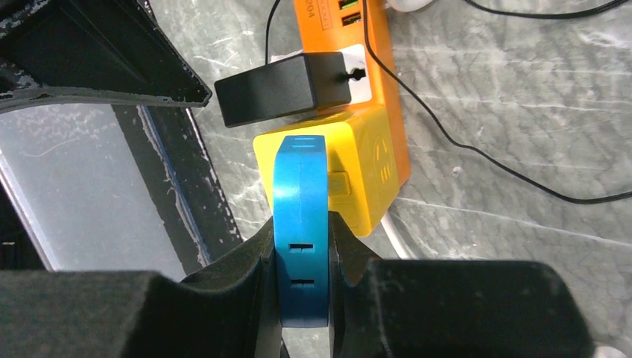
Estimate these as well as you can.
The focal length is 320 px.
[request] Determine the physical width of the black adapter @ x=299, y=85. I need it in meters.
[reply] Edge to edge, the black adapter @ x=299, y=85 spans 0.029 m.
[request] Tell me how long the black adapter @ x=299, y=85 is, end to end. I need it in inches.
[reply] The physical length of the black adapter @ x=299, y=85 comes to roughly 3.2 in.
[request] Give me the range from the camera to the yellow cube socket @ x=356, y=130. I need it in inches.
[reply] Along the camera's viewing axis, the yellow cube socket @ x=356, y=130 is 5.9 in out.
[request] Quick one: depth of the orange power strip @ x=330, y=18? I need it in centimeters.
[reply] The orange power strip @ x=330, y=18 has a depth from the camera of 19.6 cm.
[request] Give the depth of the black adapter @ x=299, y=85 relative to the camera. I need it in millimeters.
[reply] In camera coordinates, the black adapter @ x=299, y=85 has a depth of 171 mm.
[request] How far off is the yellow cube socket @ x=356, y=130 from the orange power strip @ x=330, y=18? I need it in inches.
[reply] The 3D distance between the orange power strip @ x=330, y=18 and the yellow cube socket @ x=356, y=130 comes to 3.5 in.
